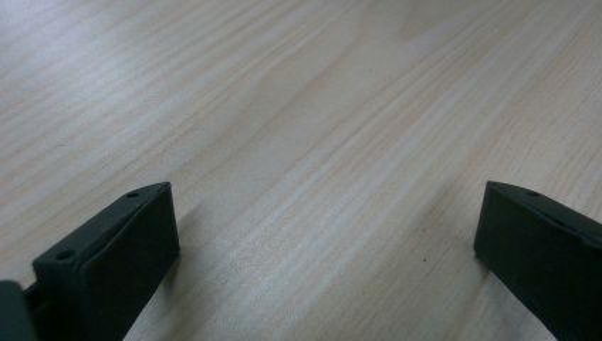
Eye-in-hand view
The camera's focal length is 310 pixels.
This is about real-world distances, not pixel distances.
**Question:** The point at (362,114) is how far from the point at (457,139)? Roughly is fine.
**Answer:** 44 mm

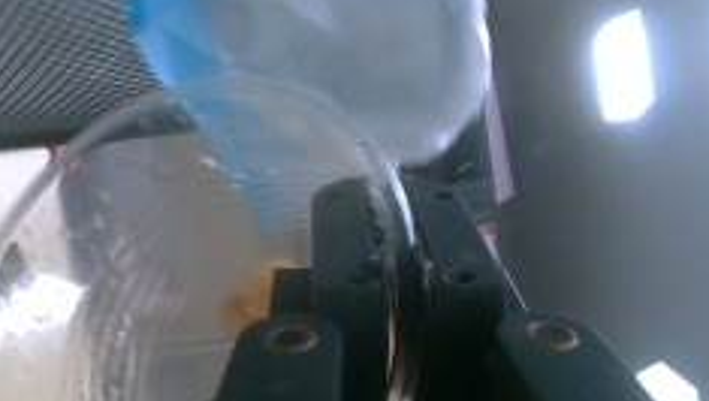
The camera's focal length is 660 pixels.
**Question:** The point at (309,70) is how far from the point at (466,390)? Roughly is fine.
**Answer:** 107 mm

